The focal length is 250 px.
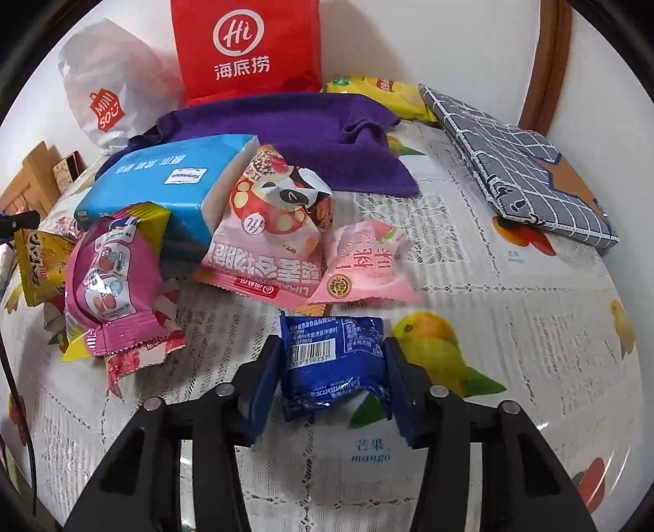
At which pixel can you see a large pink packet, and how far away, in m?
(266,229), 0.118 m

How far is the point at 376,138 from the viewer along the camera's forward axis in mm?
208

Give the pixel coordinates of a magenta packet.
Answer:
(110, 287)

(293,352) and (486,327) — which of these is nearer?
(293,352)

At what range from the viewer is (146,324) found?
3.27 inches

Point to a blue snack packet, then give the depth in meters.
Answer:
(333, 360), 0.101 meters

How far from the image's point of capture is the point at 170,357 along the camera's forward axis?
4.57 inches

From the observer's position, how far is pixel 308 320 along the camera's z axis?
0.12m

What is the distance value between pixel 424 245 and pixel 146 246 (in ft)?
0.57

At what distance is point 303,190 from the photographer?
0.420 ft

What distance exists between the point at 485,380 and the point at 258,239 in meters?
0.14

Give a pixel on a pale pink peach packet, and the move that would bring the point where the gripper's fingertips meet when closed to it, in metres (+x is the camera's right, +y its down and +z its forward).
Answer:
(364, 268), offset (0.015, -0.041, -0.006)

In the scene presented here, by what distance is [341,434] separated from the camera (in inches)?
3.81

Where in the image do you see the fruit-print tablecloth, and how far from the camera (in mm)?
[511, 327], 130 mm

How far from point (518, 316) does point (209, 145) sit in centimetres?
23.9

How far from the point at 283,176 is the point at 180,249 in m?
0.08

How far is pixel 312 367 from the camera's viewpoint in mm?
101

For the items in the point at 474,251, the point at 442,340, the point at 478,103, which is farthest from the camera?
the point at 478,103

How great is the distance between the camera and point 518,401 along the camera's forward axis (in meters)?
0.10

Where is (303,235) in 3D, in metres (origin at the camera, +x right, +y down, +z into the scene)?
(-0.015, -0.023, 0.133)

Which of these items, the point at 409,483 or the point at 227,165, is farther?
the point at 227,165

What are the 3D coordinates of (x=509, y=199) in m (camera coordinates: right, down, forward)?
(0.156, -0.069, 0.173)

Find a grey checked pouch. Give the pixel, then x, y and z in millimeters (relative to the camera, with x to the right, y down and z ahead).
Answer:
[523, 164], at (259, -154, 241)
